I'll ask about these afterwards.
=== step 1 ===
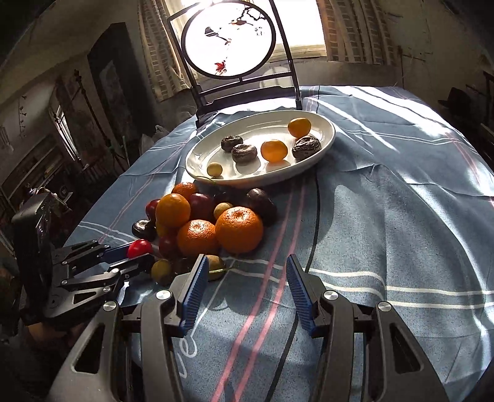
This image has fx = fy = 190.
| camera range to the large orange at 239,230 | 0.16 m. |
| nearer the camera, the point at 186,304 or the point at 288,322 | The point at 186,304. |
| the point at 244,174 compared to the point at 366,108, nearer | The point at 244,174. |
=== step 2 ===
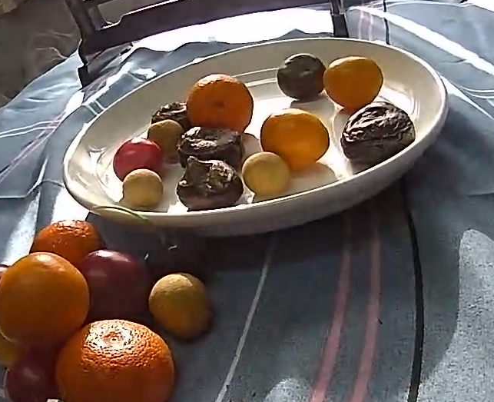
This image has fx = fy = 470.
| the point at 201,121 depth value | 0.31 m. |
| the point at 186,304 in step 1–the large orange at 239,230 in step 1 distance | 0.09 m. |
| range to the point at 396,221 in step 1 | 0.15 m. |
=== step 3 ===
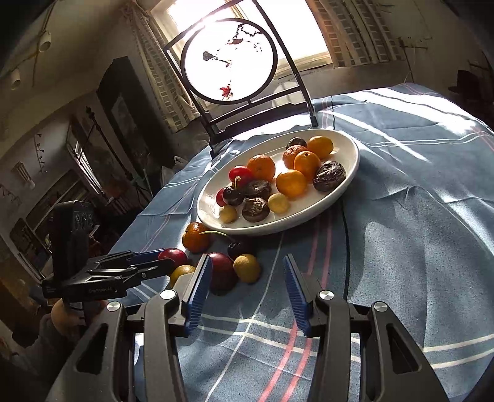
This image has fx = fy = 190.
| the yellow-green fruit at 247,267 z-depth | 0.17 m. |
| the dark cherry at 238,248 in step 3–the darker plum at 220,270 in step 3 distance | 0.03 m. |
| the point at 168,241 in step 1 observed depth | 0.19 m. |
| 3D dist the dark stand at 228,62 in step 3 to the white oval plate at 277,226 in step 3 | 0.54 m. |
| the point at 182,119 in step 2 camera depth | 0.33 m. |
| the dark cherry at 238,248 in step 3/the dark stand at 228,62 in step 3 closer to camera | The dark cherry. |
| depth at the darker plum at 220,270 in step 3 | 0.18 m. |
